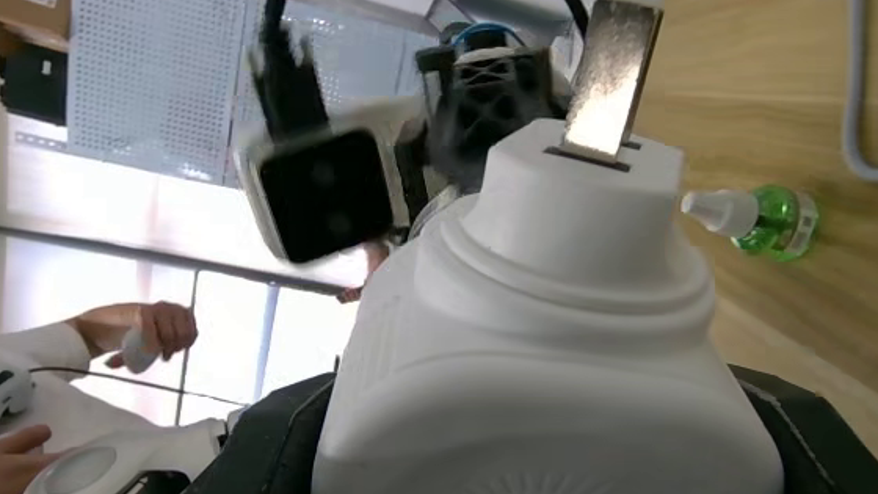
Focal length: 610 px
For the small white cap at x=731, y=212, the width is 0.03 meters.
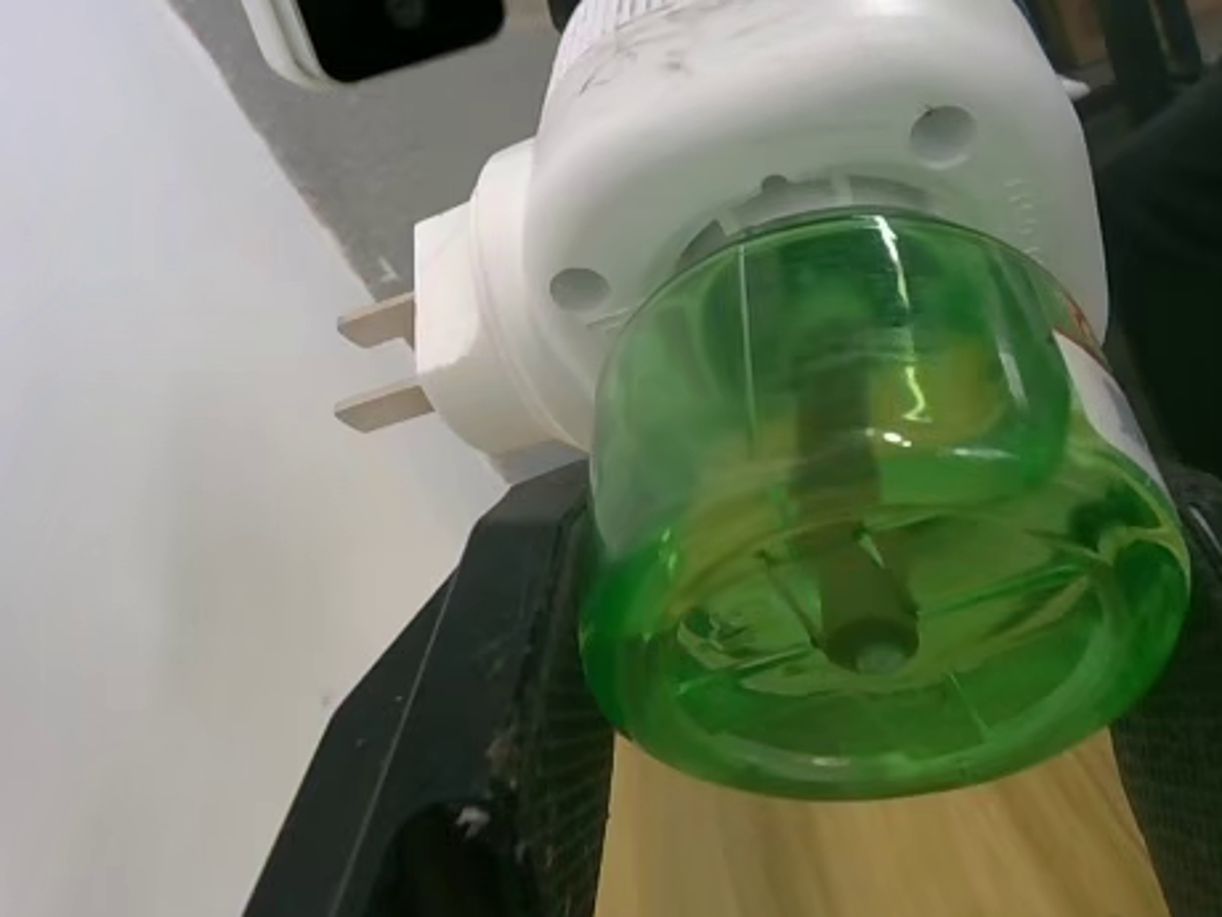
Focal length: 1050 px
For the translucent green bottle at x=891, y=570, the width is 0.04 meters.
